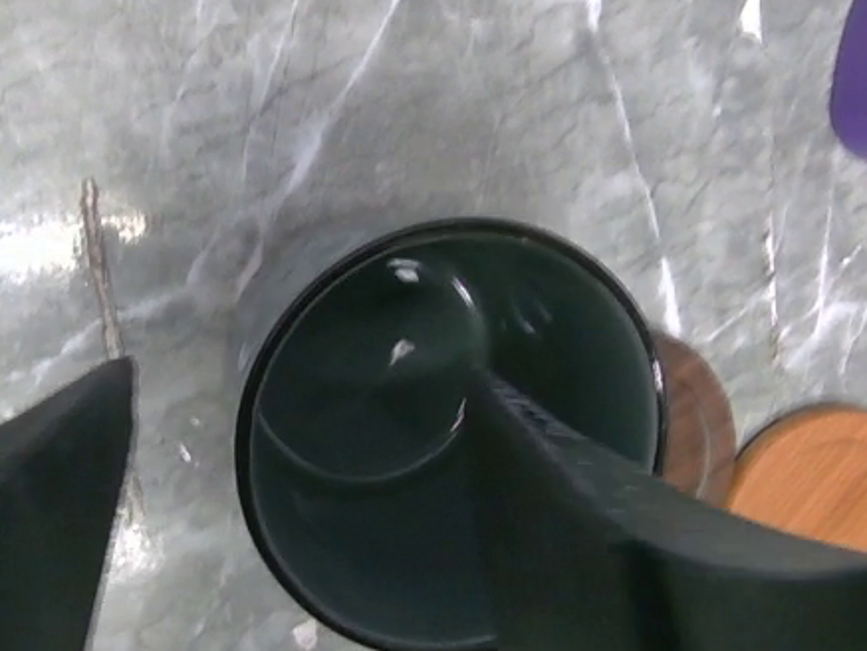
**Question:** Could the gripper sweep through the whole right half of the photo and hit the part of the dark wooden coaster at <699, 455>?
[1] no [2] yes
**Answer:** 2

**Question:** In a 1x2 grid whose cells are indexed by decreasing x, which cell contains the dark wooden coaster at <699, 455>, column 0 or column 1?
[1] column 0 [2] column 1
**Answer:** 1

